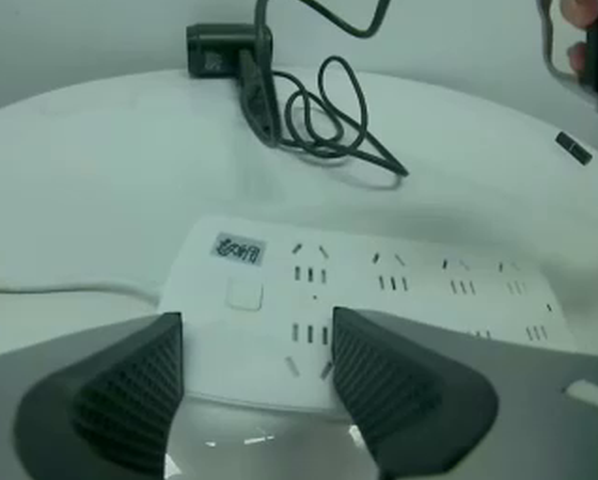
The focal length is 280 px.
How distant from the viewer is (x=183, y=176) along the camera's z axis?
0.569ft

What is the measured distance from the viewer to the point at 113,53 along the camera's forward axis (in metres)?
0.306

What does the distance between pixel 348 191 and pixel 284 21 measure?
12.92 inches

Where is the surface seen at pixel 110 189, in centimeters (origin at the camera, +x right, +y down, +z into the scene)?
(-12.0, -2.8, 15.4)

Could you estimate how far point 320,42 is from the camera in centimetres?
37.5

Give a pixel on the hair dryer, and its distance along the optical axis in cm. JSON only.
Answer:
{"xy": [220, 48], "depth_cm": 29.3}

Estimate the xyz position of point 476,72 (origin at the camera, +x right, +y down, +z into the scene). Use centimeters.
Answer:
(37.3, -31.5, 46.7)

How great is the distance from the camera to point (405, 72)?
0.445m

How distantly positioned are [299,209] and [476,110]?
0.458 m

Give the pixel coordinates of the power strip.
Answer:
[412,277]

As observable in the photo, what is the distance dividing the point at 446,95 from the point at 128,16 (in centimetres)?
55.1

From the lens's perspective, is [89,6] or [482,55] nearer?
[89,6]

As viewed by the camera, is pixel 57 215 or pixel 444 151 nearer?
pixel 57 215

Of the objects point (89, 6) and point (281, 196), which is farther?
point (89, 6)

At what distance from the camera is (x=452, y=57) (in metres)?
0.435

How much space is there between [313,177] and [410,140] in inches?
7.24

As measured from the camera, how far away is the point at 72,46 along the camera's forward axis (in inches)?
10.81

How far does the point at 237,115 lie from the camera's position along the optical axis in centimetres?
28.2

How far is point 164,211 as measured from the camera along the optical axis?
5.99 inches
